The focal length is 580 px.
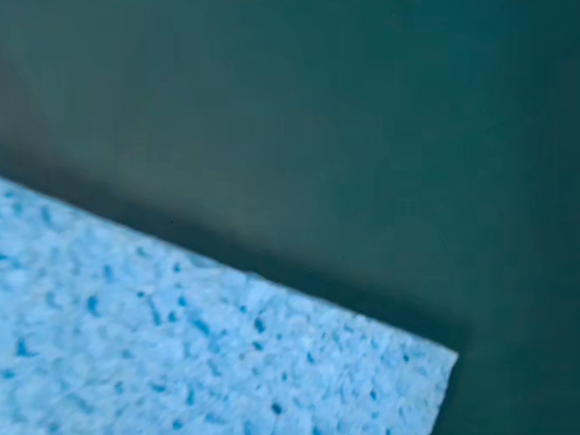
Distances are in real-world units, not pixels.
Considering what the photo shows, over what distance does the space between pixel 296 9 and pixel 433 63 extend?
0.027 metres

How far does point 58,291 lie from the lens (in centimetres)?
10.8

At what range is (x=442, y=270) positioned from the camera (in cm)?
11.5

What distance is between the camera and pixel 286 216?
0.118 metres

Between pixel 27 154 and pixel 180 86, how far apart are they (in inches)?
1.26

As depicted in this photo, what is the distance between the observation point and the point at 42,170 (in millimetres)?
121

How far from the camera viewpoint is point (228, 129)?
0.120 metres

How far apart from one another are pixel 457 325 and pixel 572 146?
0.127 feet

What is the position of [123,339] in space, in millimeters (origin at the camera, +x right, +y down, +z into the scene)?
(-30, 21, 107)

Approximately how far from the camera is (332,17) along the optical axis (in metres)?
0.121

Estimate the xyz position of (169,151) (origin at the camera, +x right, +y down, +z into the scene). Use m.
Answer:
(-0.023, -0.010, 0.120)

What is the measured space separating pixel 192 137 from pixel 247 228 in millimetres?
19

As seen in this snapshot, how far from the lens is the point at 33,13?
124 mm

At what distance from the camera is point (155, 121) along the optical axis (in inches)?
4.77

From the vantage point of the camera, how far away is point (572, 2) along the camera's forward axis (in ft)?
0.386

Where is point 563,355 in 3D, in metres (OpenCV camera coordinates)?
(0.056, 0.026, 0.111)

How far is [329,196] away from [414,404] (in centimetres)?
4.2

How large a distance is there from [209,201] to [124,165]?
0.017 m
